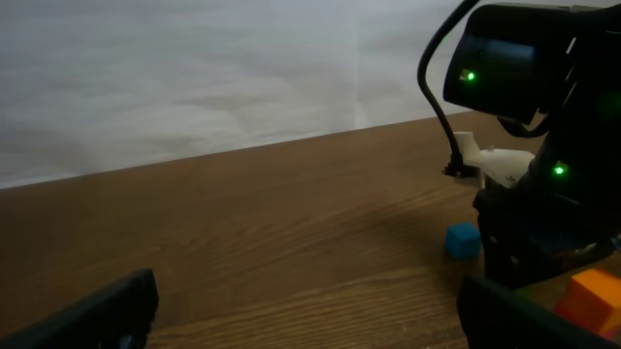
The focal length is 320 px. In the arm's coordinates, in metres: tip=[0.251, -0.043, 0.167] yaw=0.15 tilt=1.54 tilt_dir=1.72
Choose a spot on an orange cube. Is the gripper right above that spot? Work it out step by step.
Orange cube: at (594, 296)
Going straight down, the gripper lands: below the image
Error right in the image ≈ 0.190 m
Error up in the image ≈ 0.099 m
Image right, in the arm's axes = (cos(yaw), sin(yaw)) = (cos(0.15), sin(0.15)) = (0.989, 0.149)
Image up, in the arm's axes = (-sin(yaw), cos(yaw)) = (-0.149, 0.989)
Move = error right × image right + error up × image up = 0.190 × (0.989, 0.149) + 0.099 × (-0.149, 0.989) = (0.173, 0.126) m
Target = tip + move = (0.251, -0.043) + (0.173, 0.126) = (0.424, 0.083) m
Length of the move = √(0.173² + 0.126²) = 0.214 m
Lined up (within 0.02 m)? 0.214 ≥ 0.02, so no
